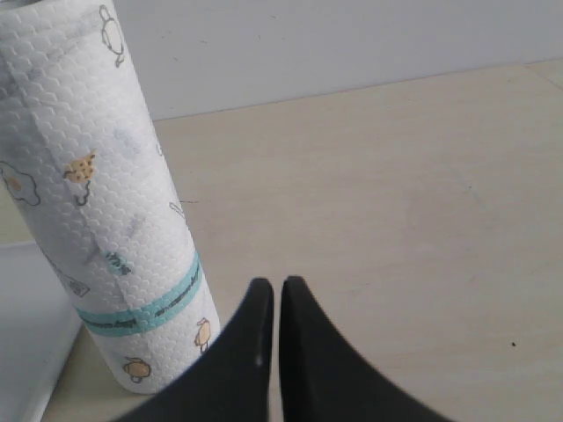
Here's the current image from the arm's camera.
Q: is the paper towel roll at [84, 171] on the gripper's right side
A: no
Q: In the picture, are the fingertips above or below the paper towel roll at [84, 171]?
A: Below.
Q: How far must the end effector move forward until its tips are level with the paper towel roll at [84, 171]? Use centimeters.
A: About 10 centimetres.
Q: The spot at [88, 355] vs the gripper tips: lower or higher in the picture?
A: Lower.
